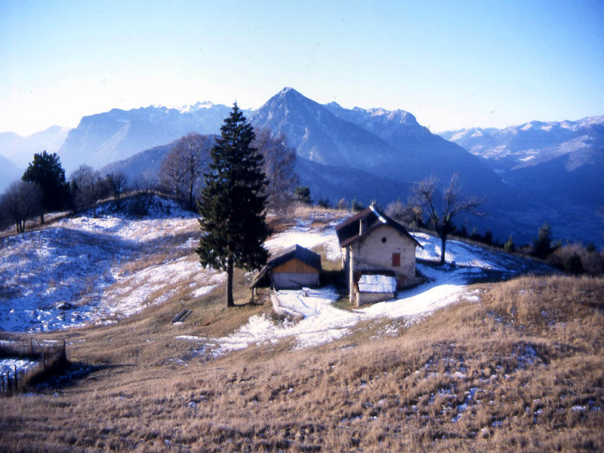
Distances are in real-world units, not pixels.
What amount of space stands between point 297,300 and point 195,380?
14.6 metres

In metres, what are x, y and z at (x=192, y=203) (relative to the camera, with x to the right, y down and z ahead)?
(-20.47, -4.29, 67.69)

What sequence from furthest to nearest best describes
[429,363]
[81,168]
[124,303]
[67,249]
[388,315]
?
[81,168] → [67,249] → [124,303] → [388,315] → [429,363]

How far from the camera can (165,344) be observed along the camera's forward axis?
907 inches

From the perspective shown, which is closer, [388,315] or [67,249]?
[388,315]

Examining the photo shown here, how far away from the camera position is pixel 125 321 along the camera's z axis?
105 feet

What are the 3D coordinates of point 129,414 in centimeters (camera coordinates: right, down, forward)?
(-529, 578, 1114)

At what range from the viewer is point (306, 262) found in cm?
3247

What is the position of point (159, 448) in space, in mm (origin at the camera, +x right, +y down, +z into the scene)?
(-3355, 5223, 8562)

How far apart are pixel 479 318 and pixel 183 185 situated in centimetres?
6306

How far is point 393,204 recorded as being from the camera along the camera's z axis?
6438 cm

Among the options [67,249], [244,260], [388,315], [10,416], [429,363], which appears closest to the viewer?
[10,416]

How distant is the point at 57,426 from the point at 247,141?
23.1 metres

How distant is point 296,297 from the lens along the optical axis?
29.8m

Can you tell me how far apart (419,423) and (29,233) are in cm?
5399

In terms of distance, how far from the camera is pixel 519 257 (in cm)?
4750

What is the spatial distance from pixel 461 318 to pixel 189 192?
62.3 m

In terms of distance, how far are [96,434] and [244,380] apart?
6.58 meters

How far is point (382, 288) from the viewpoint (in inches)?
1109

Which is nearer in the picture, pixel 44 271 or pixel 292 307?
pixel 292 307

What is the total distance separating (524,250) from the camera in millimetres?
58812

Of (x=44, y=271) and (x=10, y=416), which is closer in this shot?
(x=10, y=416)

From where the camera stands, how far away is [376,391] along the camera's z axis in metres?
12.3
